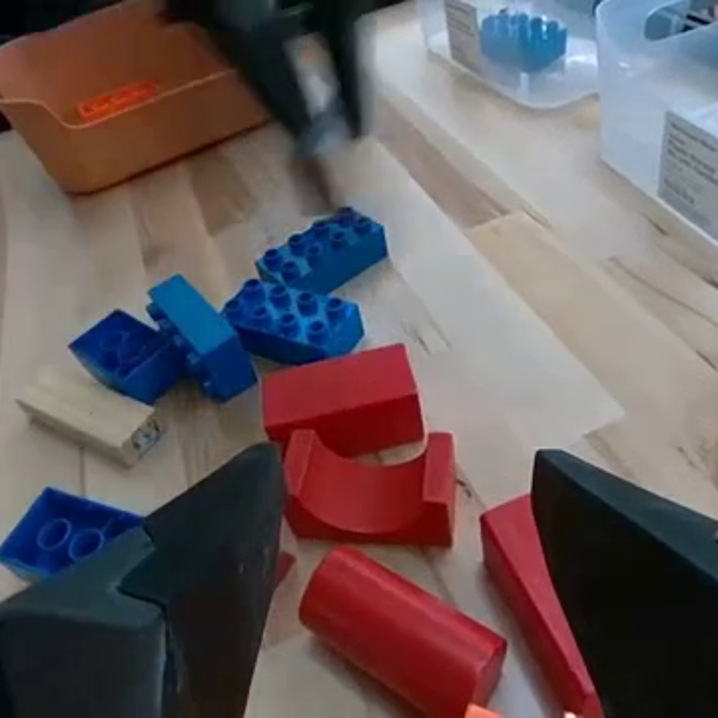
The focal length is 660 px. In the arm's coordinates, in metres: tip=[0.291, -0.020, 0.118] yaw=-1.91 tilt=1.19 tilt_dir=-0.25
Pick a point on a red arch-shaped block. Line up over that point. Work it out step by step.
Red arch-shaped block: at (356, 501)
Spot straight below the gripper: (470, 696)
Gap right in the image ≈ -0.035 m
Gap up in the image ≈ 0.075 m
Image right, in the arm's axes = (cos(yaw), sin(yaw)) = (cos(-1.91), sin(-1.91)) = (-0.333, -0.943)
Image up, in the arm's axes = (-sin(yaw), cos(yaw)) = (0.943, -0.333)
Move = gap right × image right + gap up × image up = -0.035 × (-0.333, -0.943) + 0.075 × (0.943, -0.333) = (0.082, 0.008) m
Goal = tip + move = (0.291, -0.020) + (0.082, 0.008) = (0.373, -0.012) m
Length of the move = √(0.082² + 0.008²) = 0.082 m
Lined up before the move (within 0.02 m)? 0.082 ≥ 0.02, so no
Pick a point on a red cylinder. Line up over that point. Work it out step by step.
Red cylinder: at (405, 637)
Spot straight below the gripper: (470, 696)
Gap right in the image ≈ -0.017 m
Gap up in the image ≈ 0.017 m
Image right, in the arm's axes = (cos(yaw), sin(yaw)) = (cos(-1.91), sin(-1.91)) = (-0.333, -0.943)
Image up, in the arm's axes = (-sin(yaw), cos(yaw)) = (0.943, -0.333)
Move = gap right × image right + gap up × image up = -0.017 × (-0.333, -0.943) + 0.017 × (0.943, -0.333) = (0.022, 0.010) m
Goal = tip + move = (0.291, -0.020) + (0.022, 0.010) = (0.313, -0.010) m
Length of the move = √(0.022² + 0.010²) = 0.024 m
Lined up before the move (within 0.02 m)? 0.024 ≥ 0.02, so no
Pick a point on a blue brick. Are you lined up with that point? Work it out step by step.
Blue brick: at (326, 256)
Spot straight below the gripper: (470, 696)
Gap right in the image ≈ -0.048 m
Gap up in the image ≈ 0.218 m
Image right, in the arm's axes = (cos(yaw), sin(yaw)) = (cos(-1.91), sin(-1.91)) = (-0.333, -0.943)
Image up, in the arm's axes = (-sin(yaw), cos(yaw)) = (0.943, -0.333)
Move = gap right × image right + gap up × image up = -0.048 × (-0.333, -0.943) + 0.218 × (0.943, -0.333) = (0.222, -0.027) m
Goal = tip + move = (0.291, -0.020) + (0.222, -0.027) = (0.513, -0.047) m
Length of the move = √(0.222² + (-0.027)²) = 0.224 m
Lined up (within 0.02 m)? 0.224 ≥ 0.02, so no
